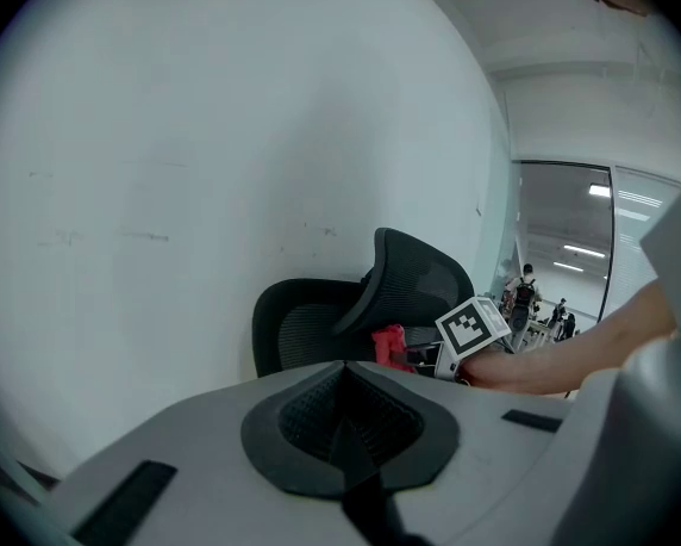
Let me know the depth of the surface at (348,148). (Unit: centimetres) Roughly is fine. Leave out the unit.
32

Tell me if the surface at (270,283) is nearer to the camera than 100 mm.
No

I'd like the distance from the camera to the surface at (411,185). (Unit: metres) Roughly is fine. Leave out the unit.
0.44

